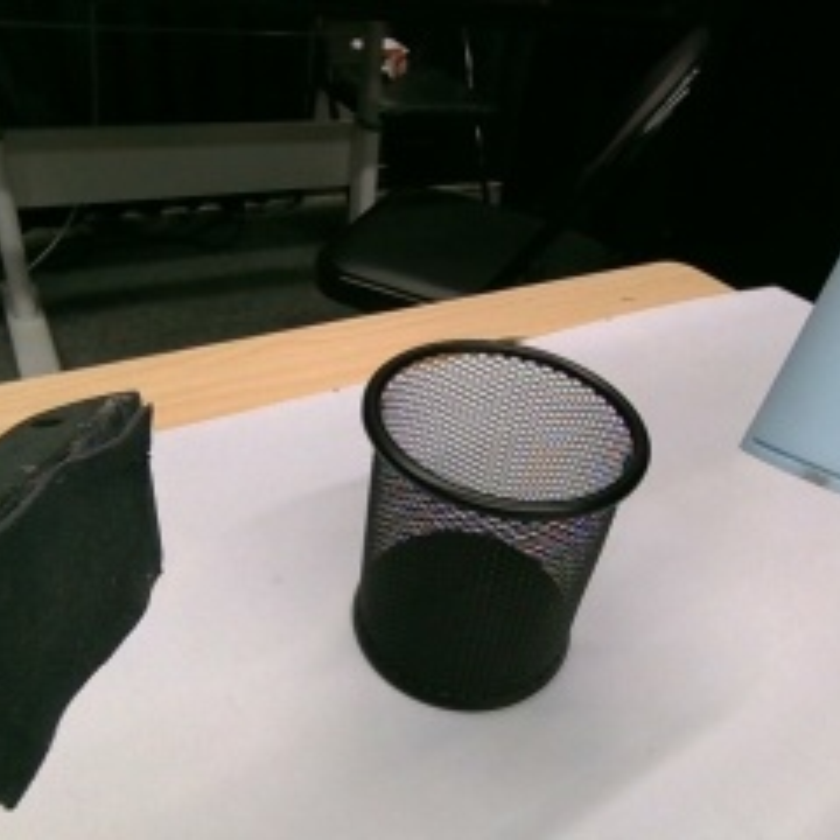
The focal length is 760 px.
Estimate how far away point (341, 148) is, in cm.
174.9
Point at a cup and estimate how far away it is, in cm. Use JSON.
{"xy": [509, 439], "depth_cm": 29.0}
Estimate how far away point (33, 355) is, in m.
1.416
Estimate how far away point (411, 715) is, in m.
0.259
